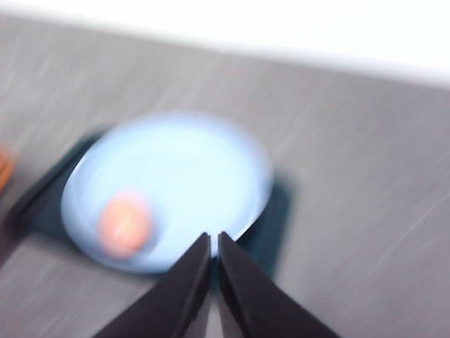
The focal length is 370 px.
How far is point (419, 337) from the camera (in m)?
0.297
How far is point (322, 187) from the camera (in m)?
0.424
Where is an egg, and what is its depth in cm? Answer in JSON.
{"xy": [125, 222], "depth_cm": 31.9}
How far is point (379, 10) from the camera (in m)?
0.603
